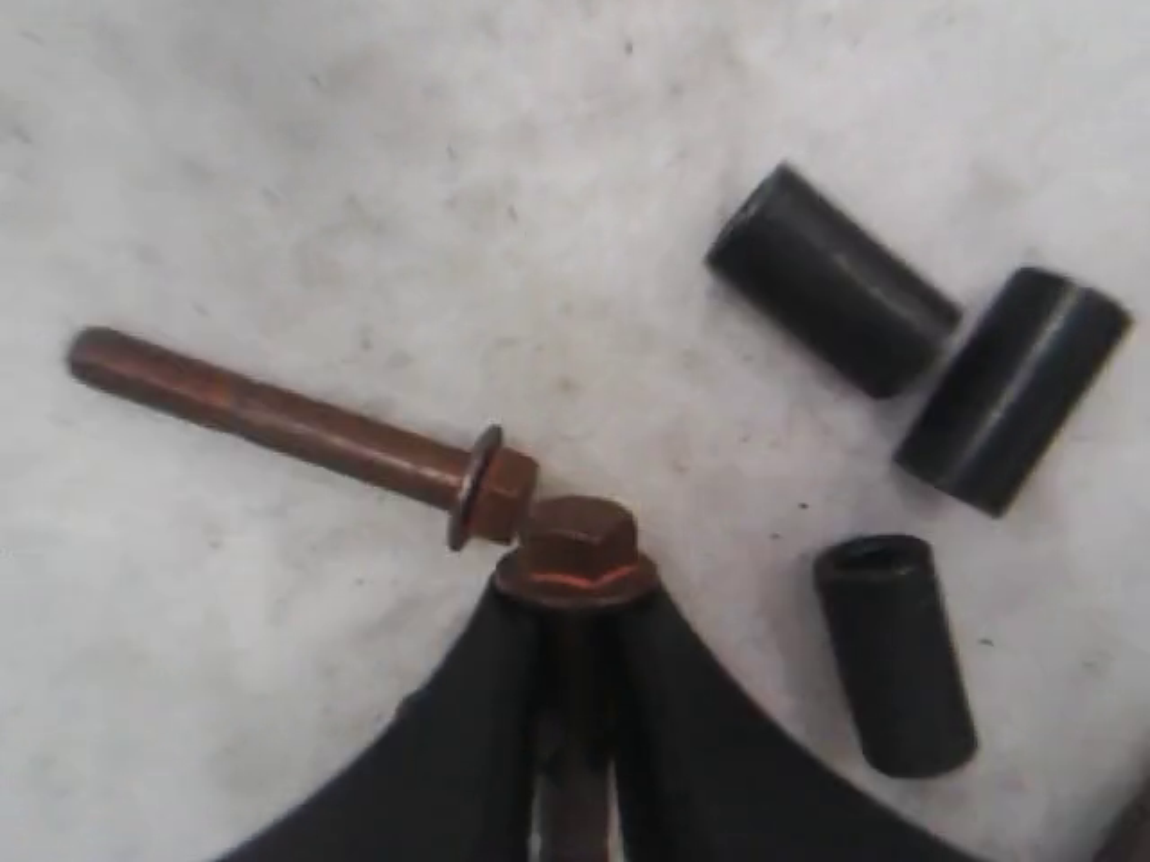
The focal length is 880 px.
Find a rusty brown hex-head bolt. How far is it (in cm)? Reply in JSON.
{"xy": [581, 561], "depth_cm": 10.1}
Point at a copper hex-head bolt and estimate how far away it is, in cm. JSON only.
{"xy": [486, 485], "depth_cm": 12.0}
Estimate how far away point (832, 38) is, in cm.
12.4
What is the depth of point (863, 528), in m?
0.138
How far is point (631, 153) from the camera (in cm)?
12.7
